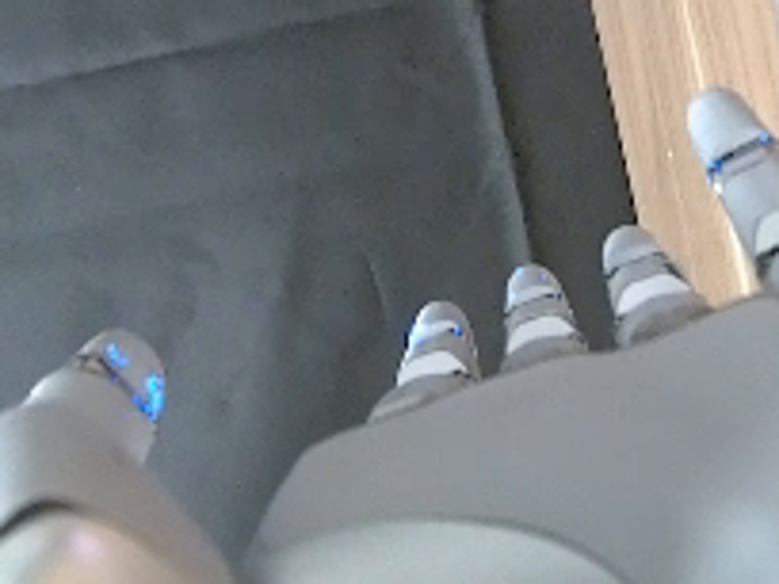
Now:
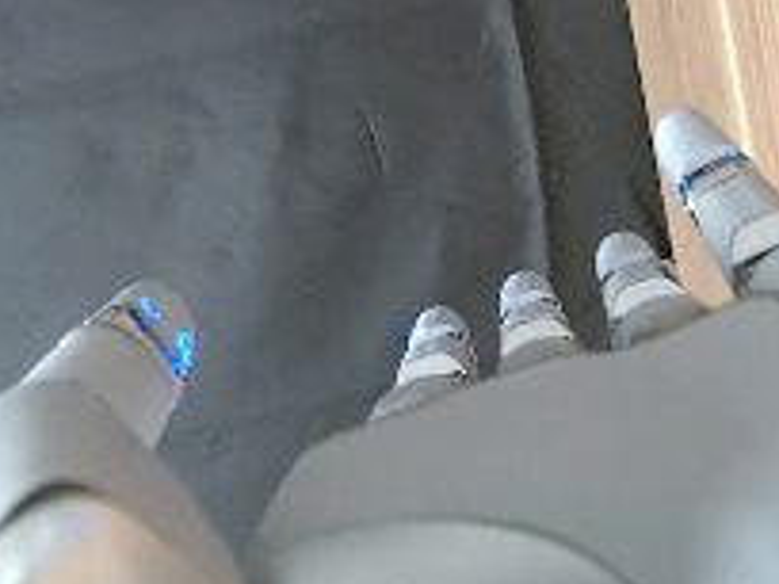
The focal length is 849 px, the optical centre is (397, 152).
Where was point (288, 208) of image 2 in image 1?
[291, 356]
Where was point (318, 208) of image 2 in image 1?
[321, 356]
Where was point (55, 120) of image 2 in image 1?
[57, 270]
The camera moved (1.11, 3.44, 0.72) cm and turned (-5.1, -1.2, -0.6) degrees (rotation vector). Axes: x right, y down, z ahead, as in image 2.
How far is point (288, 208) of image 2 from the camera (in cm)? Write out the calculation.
Same point in image 1: (291, 356)
Lens distortion: small, but non-square pixels can throw off triangulation
Depth by eye ≈ 50.0 cm
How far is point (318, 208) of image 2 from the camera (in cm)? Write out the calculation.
Same point in image 1: (321, 356)
Lens distortion: small, but non-square pixels can throw off triangulation
Depth by eye ≈ 49.9 cm
